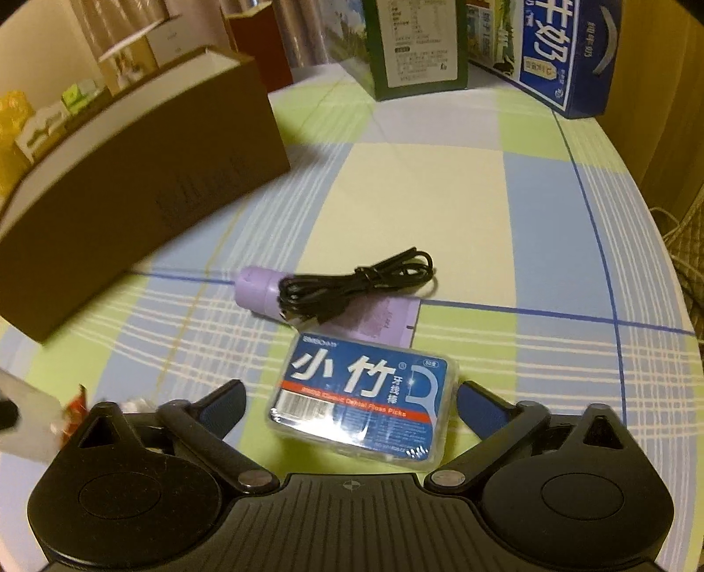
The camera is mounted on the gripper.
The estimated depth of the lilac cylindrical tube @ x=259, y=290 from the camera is 7.6 in.
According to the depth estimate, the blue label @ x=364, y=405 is 5.6 in from the camera.
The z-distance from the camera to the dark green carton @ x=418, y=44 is 11.3 in.
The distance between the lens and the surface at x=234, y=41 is 13.0 in.
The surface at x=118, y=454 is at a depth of 2.1 in.
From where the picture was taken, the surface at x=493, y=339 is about 7.0 in away.
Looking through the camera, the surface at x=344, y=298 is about 6.9 in away.
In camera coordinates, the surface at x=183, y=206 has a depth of 10.1 in.
